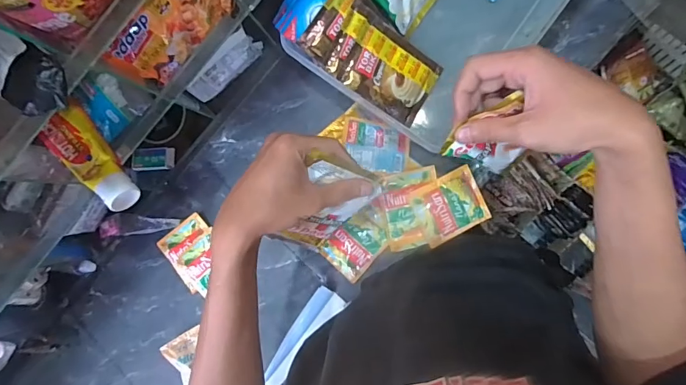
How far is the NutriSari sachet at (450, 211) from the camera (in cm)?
53.3
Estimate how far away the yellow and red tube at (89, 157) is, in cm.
44.5
